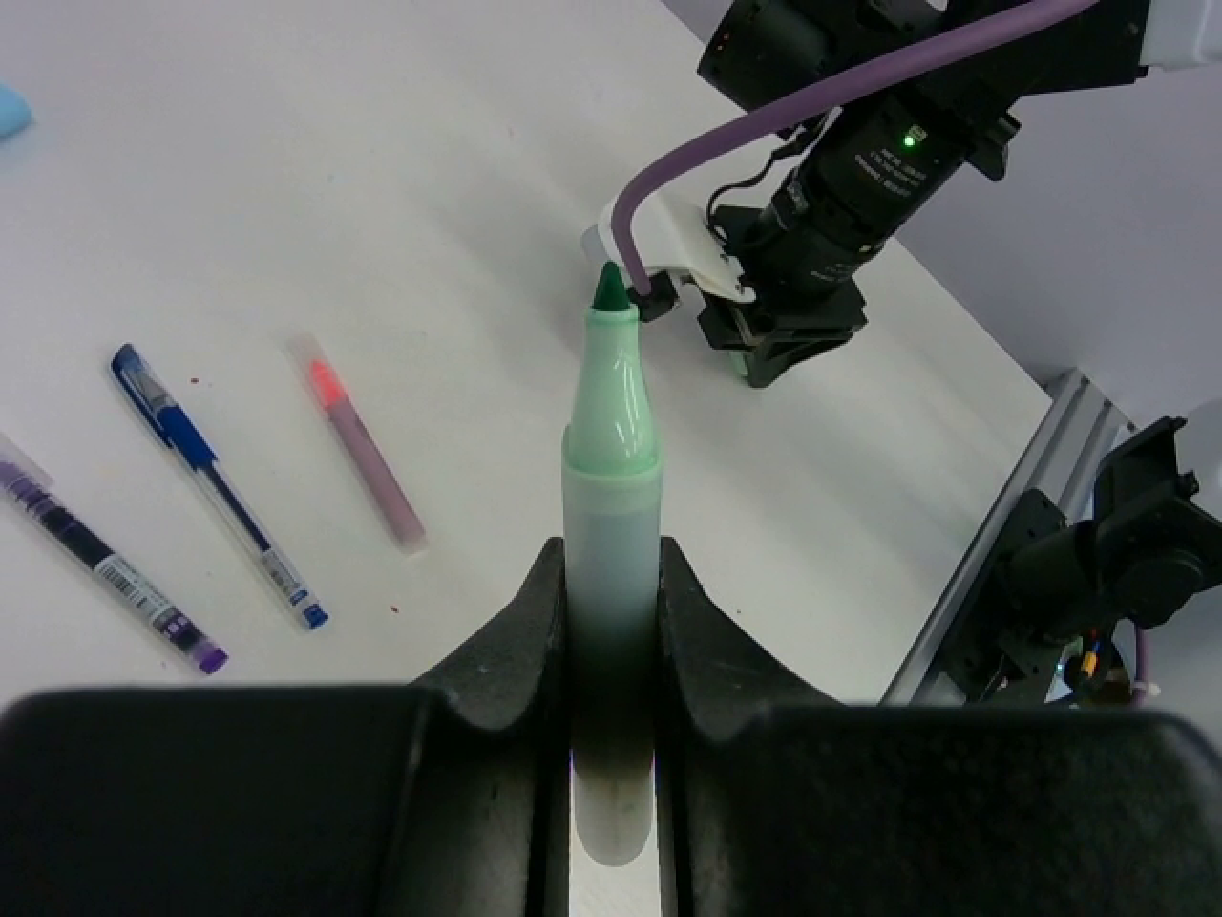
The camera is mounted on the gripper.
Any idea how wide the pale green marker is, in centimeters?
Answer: 1.3cm
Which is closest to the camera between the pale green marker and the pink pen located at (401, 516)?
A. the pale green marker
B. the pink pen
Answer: A
